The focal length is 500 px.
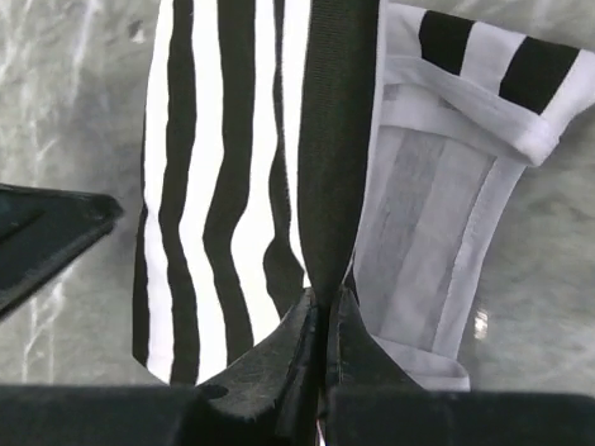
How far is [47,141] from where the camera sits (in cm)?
34.6

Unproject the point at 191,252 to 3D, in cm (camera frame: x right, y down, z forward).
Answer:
(-5.8, 1.7, 28.1)

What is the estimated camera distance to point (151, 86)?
290 millimetres

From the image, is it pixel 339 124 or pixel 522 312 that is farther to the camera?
pixel 522 312

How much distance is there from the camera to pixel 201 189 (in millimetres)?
273

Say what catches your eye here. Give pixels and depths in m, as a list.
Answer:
- striped cloth [333, 191]: 0.132 m

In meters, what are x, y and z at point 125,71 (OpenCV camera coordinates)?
(-0.099, -0.088, 0.302)

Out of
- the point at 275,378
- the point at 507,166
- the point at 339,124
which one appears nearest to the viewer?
the point at 275,378

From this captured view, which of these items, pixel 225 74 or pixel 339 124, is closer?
pixel 339 124

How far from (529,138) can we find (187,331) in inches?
8.15

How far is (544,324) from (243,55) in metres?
0.18

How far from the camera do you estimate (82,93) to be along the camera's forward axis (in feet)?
1.06

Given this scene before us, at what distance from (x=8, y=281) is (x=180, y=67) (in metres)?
0.14

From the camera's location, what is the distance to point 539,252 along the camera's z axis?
0.647 ft

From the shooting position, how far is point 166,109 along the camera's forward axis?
28.6 centimetres

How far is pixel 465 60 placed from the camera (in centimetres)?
19.4

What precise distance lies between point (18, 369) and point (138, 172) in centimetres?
20.8

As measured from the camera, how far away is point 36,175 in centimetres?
35.7
